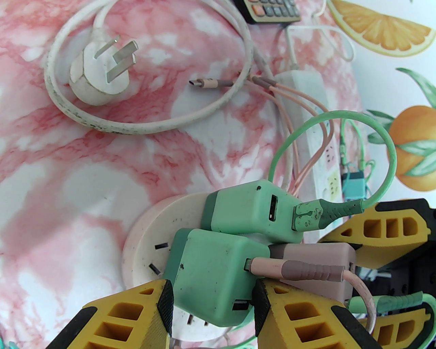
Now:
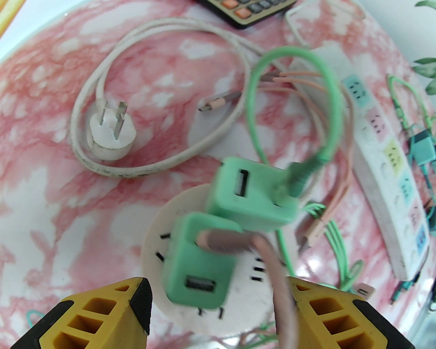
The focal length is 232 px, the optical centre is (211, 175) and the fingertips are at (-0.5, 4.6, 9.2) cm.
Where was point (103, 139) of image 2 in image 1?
[94, 76]
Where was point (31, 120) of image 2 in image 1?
[7, 24]
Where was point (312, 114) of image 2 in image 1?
[280, 125]
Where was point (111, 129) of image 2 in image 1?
[106, 68]
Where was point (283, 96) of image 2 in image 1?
[261, 99]
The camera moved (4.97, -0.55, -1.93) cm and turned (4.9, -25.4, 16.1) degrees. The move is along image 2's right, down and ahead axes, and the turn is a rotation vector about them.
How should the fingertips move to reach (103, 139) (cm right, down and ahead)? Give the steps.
In image 1: (94, 76)
Lens distortion: small
With the camera's turn undone = (94, 76) rotated by (-4.9, 25.4, -16.1) degrees = (189, 127)
Parallax in x = 189 - 103 = 86 px
Pixels from centre = 189 - 211 = -22 px
Depth = (focal length · move right - pixels from centre · move ahead) / parallax = (232 · 4.97 - (-22) · (-1.93)) / 86 = (1153.04 - 42.46) / 86 = 1110.58 / 86 = 12.9 cm
Right of the camera ≈ -6.6 cm
Down from the camera ≈ -2.2 cm
Offset = (right, down, depth) - fingertips = (-6.6, -2.2, 12.9) - (-0.5, 4.6, 9.2) = (-6.1, -6.8, 3.7) cm
Would the fingertips close on that exact spot? no
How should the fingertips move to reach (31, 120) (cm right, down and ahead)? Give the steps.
In image 1: (7, 24)
Lens distortion: too large to triangulate
Estimated depth ≈ 15.1 cm
Right of the camera ≈ -16.1 cm
Down from the camera ≈ -4.9 cm
Offset = (right, down, depth) - fingertips = (-16.1, -4.9, 15.1) - (-0.5, 4.6, 9.2) = (-15.6, -9.5, 5.9) cm
Would the fingertips close on that exact spot? no
